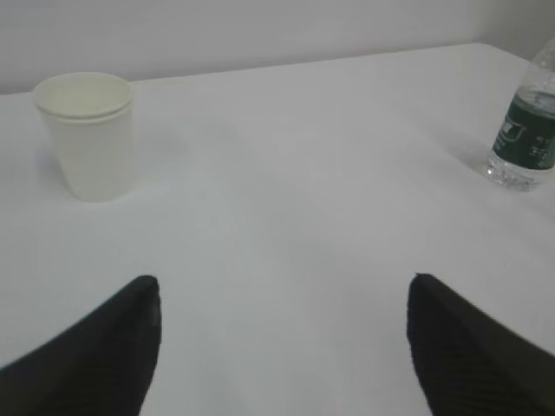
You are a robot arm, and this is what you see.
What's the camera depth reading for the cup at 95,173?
Roughly 13.5 inches
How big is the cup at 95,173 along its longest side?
Roughly 4.2 inches
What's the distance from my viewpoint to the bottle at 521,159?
Roughly 16.7 inches
